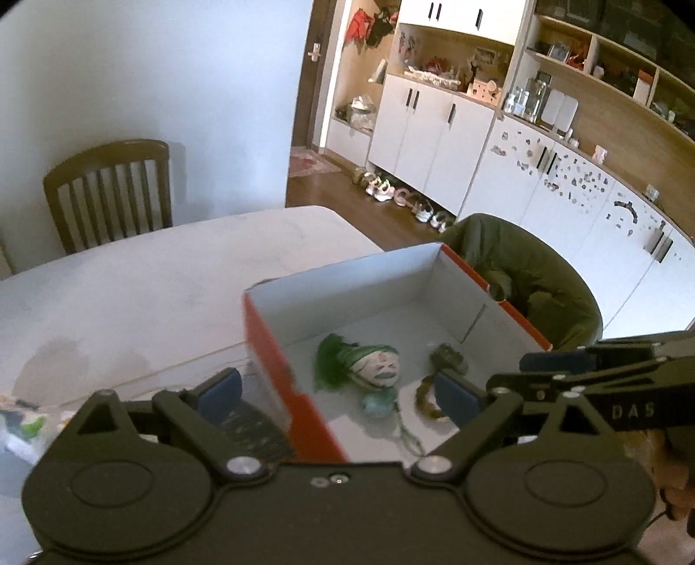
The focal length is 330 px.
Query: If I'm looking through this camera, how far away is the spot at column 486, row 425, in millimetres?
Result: It's roughly 74 mm from the lens.
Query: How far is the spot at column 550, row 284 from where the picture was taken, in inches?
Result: Estimated at 25.7 in.
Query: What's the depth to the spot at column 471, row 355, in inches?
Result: About 16.8 in from the camera.
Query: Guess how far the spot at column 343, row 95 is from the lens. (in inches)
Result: Approximately 103.2 in.
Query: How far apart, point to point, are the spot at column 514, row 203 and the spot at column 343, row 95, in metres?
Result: I'd say 1.917 m.
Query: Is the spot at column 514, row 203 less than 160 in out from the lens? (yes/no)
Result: yes
